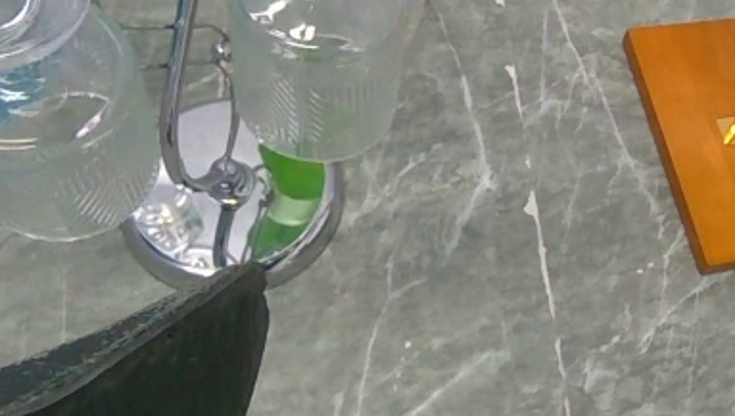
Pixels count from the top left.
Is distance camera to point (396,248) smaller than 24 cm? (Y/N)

N.

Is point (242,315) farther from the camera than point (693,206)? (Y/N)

N.

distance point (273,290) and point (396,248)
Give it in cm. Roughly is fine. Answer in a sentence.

The actual distance between point (273,290) and point (396,248) is close to 9 cm.

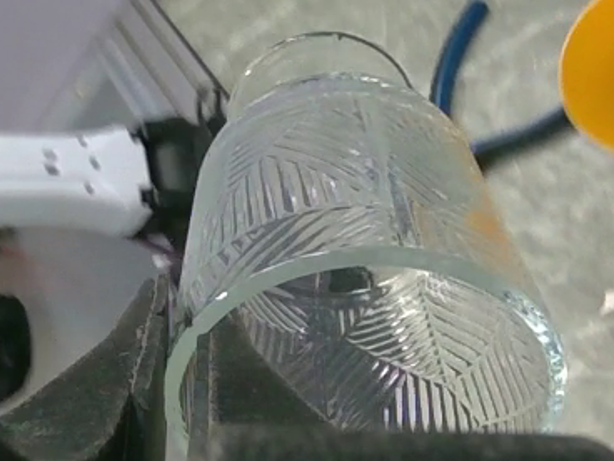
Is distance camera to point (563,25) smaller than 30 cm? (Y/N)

N.

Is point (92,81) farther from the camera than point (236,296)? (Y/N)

Y.

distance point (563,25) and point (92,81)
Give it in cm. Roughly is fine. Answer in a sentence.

The actual distance between point (563,25) and point (92,81) is close to 49 cm.

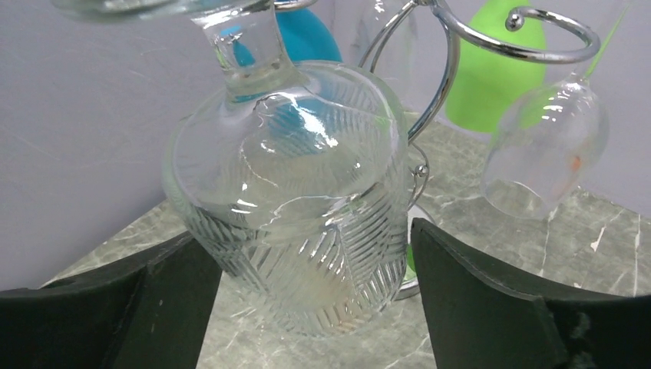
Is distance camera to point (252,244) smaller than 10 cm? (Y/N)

Y.

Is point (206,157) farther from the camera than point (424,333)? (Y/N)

N.

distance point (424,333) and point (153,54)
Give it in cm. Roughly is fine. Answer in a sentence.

The actual distance between point (424,333) and point (153,54) is close to 46 cm.

